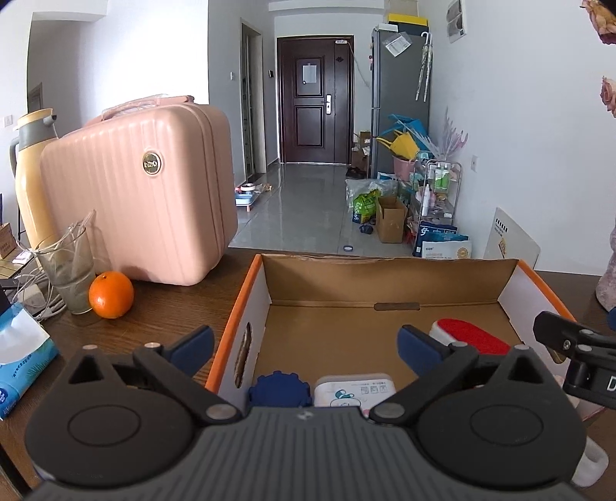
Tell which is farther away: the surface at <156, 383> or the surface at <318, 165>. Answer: For the surface at <156, 383> versus the surface at <318, 165>, the deeper object is the surface at <318, 165>.
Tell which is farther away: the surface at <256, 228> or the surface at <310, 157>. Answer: For the surface at <256, 228> versus the surface at <310, 157>, the deeper object is the surface at <310, 157>.
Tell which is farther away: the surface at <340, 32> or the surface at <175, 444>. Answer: For the surface at <340, 32> versus the surface at <175, 444>, the deeper object is the surface at <340, 32>.
